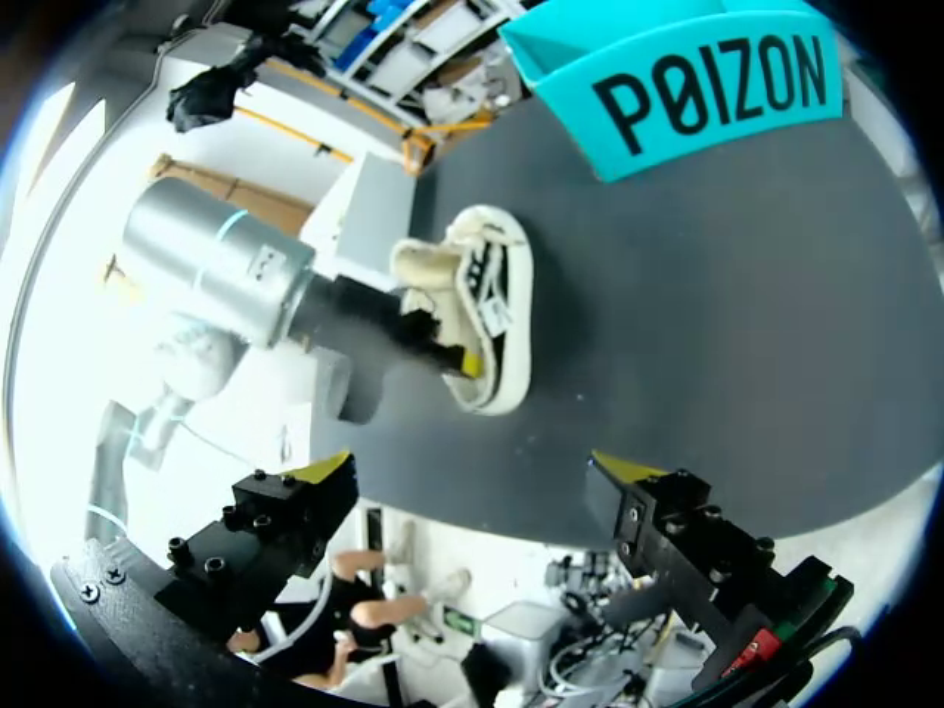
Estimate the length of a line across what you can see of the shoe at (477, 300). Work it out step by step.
Actual size ≈ 19.5 cm
Edges: (445, 235), (524, 394)
Size in the image = √((524 - 445)² + (394 - 235)²) = 178 px
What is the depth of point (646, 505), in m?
0.063
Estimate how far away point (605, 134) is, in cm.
23.5
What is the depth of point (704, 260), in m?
0.216
